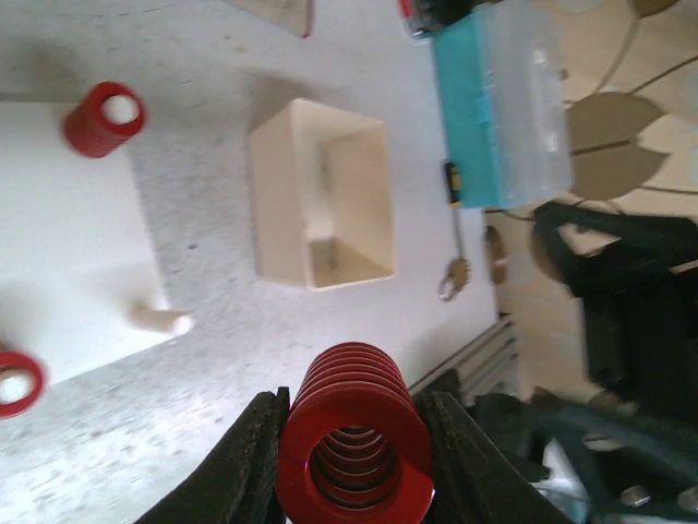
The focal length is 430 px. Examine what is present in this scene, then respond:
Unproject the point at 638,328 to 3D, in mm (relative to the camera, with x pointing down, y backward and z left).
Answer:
(23, -160, -107)

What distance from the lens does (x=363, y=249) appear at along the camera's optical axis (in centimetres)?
41.4

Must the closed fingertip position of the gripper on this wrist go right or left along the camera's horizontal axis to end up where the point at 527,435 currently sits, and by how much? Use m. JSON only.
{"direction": "right", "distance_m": 0.155}

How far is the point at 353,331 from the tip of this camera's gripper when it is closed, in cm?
36.0

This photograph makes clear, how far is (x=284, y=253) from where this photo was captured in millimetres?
336

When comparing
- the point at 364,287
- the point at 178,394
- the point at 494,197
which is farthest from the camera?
the point at 494,197

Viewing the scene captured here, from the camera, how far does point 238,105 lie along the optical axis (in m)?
0.360

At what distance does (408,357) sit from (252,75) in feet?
1.159

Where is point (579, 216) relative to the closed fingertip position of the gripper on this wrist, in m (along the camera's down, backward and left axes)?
(-0.057, -0.103, -0.105)

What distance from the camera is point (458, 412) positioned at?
0.081 meters

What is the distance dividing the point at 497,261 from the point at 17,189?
2.018 feet

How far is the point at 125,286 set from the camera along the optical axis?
27.6 centimetres

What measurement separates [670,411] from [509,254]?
609mm

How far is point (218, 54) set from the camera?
0.348m

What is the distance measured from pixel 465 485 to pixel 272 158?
312 mm

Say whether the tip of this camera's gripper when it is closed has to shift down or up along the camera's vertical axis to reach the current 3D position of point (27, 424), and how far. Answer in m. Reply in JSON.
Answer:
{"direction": "down", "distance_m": 0.058}

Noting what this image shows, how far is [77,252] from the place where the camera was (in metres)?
0.256

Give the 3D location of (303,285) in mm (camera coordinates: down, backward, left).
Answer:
(14, -321, 39)

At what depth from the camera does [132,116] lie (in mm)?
228

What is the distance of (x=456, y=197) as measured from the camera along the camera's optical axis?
0.602 meters

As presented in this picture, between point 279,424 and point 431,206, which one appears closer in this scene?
point 279,424

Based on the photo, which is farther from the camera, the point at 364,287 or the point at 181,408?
the point at 364,287

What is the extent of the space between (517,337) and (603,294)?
0.623 m

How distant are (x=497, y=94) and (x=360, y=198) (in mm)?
267

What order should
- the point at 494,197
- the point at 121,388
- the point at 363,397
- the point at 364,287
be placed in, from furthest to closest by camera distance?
the point at 494,197
the point at 364,287
the point at 121,388
the point at 363,397

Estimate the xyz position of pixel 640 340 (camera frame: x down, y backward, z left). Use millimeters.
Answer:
(27, -158, -107)

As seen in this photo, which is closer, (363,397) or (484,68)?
(363,397)
